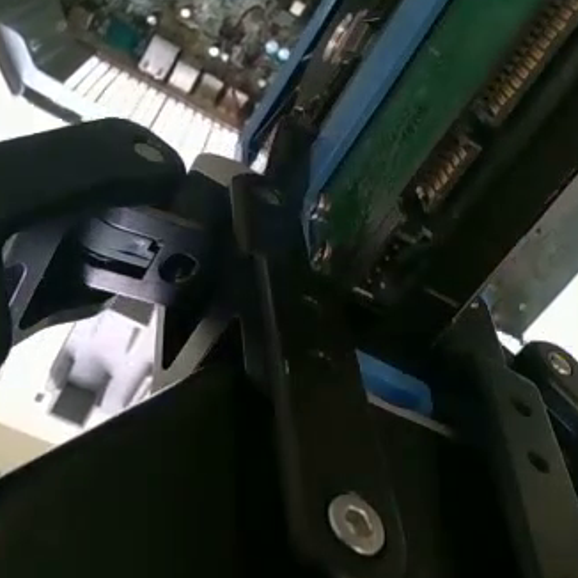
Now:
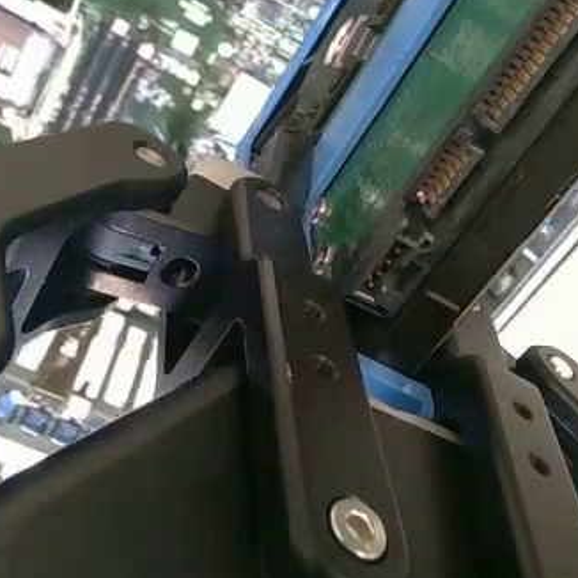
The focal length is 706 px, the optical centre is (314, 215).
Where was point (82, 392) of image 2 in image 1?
hidden
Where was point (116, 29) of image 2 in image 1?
out of view
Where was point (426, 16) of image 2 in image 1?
moved
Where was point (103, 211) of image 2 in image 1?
on the gripper
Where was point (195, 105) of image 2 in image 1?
out of view
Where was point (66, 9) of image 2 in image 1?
out of view
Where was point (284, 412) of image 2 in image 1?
on the gripper
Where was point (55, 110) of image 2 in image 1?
out of view
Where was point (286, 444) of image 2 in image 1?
on the gripper
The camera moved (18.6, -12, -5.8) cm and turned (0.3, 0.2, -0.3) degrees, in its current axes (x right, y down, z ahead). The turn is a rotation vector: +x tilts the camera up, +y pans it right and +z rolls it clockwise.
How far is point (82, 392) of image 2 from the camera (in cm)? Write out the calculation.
In image 1: hidden, so can't triangulate
Depth by eye ≈ 46.4 cm
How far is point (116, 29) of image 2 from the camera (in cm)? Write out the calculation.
In image 1: out of view, so can't triangulate
Depth by eye ≈ 45.4 cm
